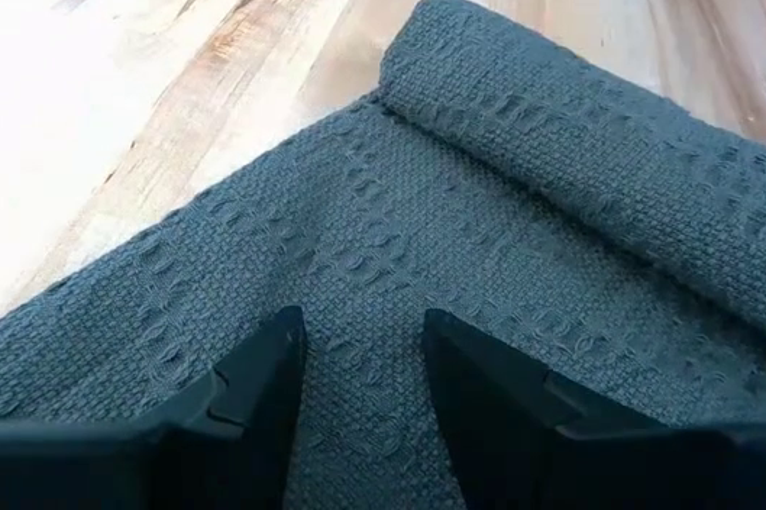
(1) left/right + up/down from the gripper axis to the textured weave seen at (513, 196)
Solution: 4.8cm to the right / 2.2cm up.
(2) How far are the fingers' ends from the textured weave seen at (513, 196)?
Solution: Roughly 7.1cm.
